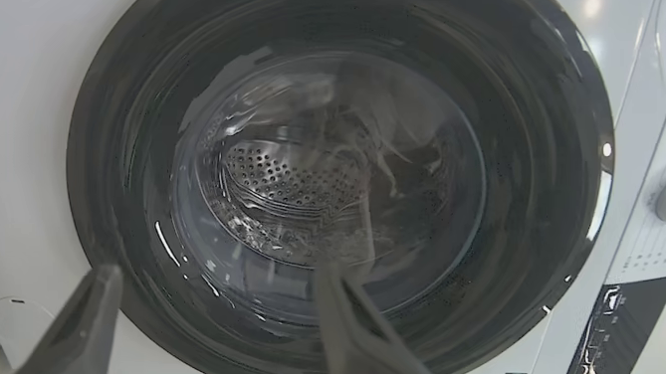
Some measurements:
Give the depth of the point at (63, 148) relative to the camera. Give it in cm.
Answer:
approx. 45.9 cm
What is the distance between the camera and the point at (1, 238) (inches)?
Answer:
approx. 20.0 in
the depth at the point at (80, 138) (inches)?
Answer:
approx. 16.7 in
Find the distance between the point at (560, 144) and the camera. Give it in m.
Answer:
approx. 0.453 m
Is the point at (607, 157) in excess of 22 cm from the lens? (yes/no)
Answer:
yes
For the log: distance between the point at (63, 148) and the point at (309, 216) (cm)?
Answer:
approx. 27.4 cm
